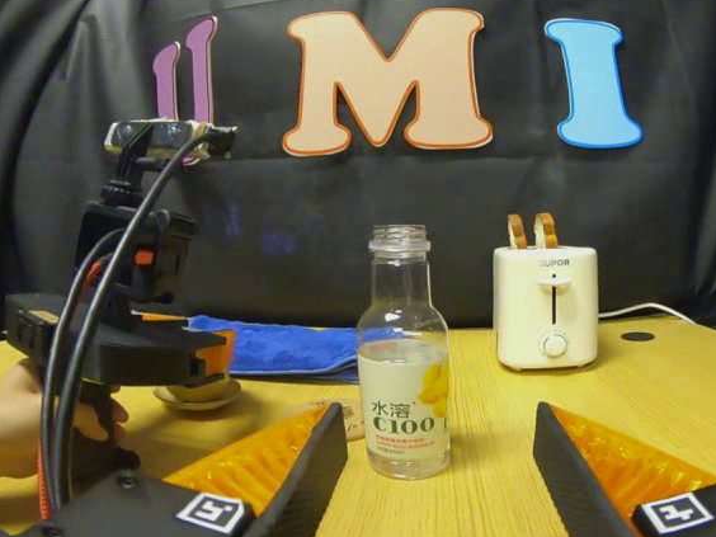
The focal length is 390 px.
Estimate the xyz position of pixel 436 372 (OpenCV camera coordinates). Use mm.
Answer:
(49, 78, 242)

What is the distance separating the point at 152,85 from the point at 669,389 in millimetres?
1062

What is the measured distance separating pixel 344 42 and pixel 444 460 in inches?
27.60

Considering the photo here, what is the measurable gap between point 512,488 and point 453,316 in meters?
0.46

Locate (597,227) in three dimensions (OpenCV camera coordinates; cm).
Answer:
(41.5, -8.0, 57.8)

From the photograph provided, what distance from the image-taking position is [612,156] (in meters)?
0.54

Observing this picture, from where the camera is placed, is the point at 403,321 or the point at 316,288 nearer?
the point at 403,321

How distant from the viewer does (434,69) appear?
55.8 cm

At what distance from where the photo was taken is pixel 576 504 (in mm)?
74

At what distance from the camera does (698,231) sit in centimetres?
54.1

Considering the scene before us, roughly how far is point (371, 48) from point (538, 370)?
25.18 inches

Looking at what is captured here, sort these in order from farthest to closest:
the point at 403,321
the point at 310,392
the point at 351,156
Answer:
1. the point at 351,156
2. the point at 310,392
3. the point at 403,321

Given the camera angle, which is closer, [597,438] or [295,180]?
[597,438]

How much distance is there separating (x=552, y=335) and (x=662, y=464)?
1.260ft

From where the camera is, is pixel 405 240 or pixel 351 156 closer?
pixel 405 240

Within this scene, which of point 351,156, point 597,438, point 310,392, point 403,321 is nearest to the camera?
point 597,438

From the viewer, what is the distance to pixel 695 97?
45.8 centimetres

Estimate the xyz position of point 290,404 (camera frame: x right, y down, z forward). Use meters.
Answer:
(-0.083, 0.169, 0.398)

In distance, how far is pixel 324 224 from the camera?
66.4 centimetres

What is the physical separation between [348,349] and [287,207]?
0.988 ft

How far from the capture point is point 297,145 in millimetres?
635

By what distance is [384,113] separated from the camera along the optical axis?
23.37 inches

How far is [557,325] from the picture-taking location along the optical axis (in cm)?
42.6
